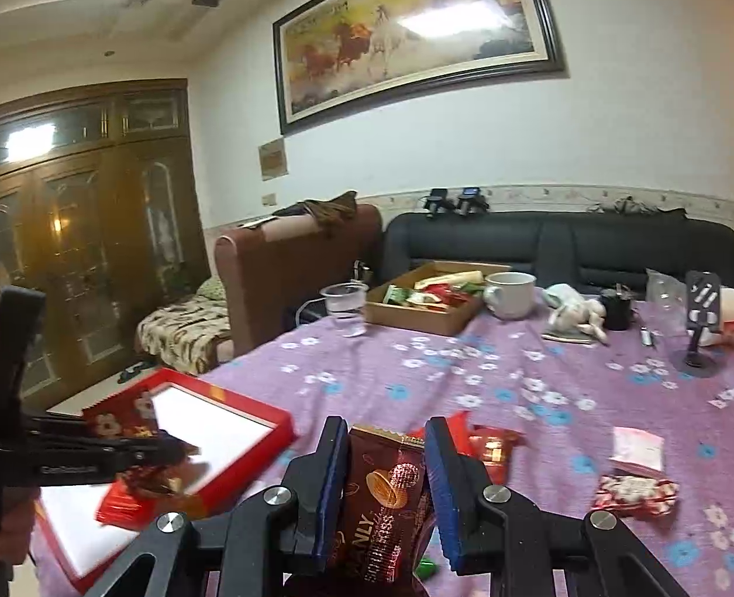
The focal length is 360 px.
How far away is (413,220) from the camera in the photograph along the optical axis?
1793 mm

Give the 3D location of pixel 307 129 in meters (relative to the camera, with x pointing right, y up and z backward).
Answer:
(-0.410, 1.163, -2.260)

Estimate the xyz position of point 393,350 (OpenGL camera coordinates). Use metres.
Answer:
(0.038, -0.073, -0.501)

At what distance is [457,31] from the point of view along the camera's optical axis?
1491 mm

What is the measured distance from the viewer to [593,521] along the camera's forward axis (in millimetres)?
57

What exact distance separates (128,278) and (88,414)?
123.65 inches

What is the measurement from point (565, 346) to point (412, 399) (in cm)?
24.0

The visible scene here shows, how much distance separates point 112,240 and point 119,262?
208 mm

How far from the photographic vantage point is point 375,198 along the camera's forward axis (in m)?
2.12

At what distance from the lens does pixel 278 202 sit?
8.622 ft

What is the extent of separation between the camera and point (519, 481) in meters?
0.24

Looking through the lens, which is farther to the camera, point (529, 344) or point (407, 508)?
point (529, 344)

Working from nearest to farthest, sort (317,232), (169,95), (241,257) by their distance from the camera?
1. (241,257)
2. (317,232)
3. (169,95)

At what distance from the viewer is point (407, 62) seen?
171.2 centimetres

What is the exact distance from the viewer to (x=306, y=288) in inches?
65.45

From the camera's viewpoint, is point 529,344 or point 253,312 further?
point 253,312

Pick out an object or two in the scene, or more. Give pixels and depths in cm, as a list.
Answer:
- dark brown biscuit packet (383, 508): 9.3 cm
- red box (234, 398): 37.2 cm

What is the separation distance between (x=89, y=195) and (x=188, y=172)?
40.49 inches
